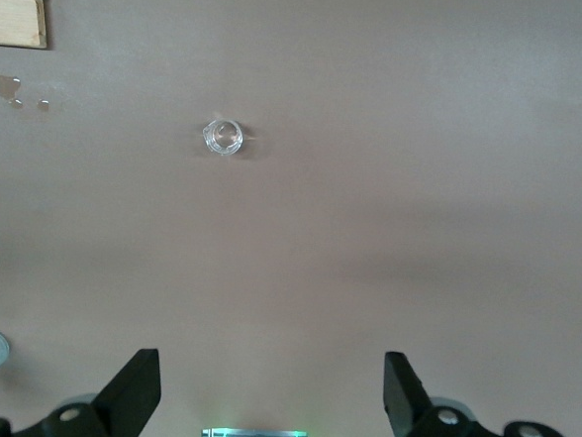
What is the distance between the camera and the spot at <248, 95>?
21.7 inches
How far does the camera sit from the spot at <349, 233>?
24.0 inches
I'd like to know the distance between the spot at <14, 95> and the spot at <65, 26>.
4.9 inches
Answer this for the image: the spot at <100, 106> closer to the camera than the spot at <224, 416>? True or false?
true
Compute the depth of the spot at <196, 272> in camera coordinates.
24.5 inches
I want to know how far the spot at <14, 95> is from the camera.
21.4 inches
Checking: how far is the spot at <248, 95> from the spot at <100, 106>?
8.4 inches
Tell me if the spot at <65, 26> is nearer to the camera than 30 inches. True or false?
true
